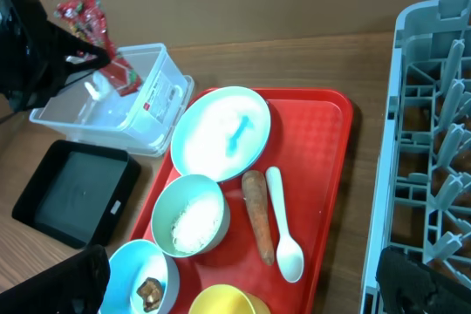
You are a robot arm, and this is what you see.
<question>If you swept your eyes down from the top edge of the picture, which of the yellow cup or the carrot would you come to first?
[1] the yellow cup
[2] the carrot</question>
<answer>[2]</answer>
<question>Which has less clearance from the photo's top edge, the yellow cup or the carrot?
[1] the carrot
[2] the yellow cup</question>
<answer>[1]</answer>
